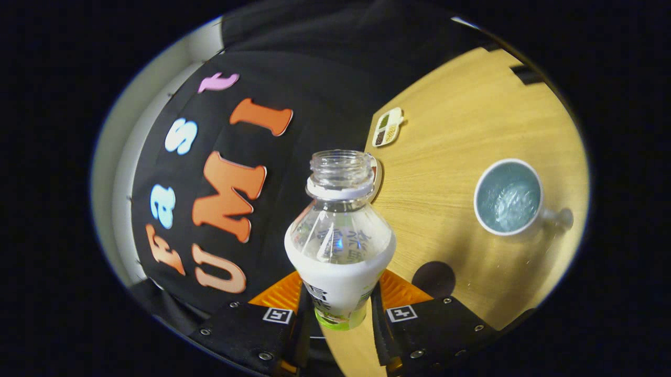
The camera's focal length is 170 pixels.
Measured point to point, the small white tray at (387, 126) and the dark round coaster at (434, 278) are 60.6 centimeters apart.
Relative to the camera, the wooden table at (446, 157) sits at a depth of 31.5 centimeters.
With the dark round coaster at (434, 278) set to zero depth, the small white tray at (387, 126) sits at 37.1 centimeters.
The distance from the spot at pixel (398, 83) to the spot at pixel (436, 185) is 105.0 centimeters.
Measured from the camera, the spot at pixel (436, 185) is 32.7 centimeters away.
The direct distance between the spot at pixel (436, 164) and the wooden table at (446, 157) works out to 3.1 centimeters.
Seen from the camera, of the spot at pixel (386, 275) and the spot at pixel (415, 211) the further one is the spot at pixel (415, 211).
